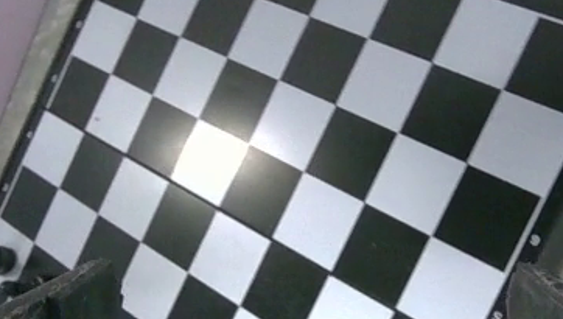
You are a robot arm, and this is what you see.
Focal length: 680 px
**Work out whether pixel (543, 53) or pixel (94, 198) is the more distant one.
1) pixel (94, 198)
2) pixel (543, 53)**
1

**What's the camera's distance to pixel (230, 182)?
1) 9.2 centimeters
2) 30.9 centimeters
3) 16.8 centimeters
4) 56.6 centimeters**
2

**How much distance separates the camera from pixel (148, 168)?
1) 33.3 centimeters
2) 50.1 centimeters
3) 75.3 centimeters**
1

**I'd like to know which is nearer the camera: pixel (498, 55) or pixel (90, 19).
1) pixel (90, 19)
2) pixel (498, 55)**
2

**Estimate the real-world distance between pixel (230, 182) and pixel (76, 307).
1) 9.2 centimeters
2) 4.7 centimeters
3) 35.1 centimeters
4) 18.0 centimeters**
4

